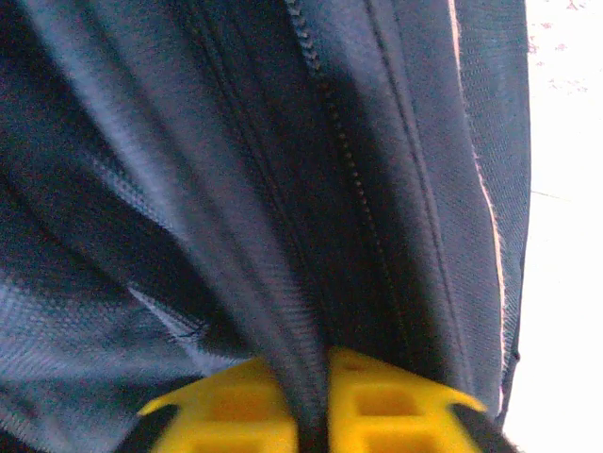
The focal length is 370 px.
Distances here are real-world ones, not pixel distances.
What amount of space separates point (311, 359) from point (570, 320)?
2.224ft

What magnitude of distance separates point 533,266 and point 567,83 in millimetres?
309

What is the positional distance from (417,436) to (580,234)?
0.73m

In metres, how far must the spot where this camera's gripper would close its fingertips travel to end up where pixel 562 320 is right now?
0.66

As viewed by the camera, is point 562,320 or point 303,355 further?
point 562,320

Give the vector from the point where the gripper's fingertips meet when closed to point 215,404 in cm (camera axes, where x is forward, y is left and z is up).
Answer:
(-2.8, 1.7, 0.4)

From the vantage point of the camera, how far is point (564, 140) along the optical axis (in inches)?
21.97

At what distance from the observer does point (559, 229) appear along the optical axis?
2.122 ft

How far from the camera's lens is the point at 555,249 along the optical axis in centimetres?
63.7

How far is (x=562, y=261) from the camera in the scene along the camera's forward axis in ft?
2.05

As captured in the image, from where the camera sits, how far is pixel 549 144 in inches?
22.85

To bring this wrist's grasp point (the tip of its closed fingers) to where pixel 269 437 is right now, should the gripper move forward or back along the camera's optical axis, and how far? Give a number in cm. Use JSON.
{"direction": "back", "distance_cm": 3.8}

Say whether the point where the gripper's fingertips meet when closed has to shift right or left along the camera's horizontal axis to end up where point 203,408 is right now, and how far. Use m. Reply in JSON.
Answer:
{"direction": "left", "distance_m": 0.019}

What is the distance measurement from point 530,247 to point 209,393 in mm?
719

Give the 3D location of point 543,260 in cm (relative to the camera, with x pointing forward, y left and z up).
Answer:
(63.7, -41.3, -5.9)

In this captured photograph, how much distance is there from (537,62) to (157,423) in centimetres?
57.5

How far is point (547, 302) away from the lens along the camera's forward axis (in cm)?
60.9

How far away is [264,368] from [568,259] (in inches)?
28.01

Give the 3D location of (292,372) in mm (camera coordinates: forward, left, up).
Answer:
(68, 3, -27)

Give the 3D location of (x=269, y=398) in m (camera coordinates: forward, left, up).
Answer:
(0.069, 0.007, -0.032)

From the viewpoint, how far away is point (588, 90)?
468 millimetres

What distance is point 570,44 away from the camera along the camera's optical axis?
1.409 ft

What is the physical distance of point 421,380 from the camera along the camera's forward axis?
0.229 feet

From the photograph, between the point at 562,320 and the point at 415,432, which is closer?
the point at 415,432

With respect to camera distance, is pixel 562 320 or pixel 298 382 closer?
pixel 298 382
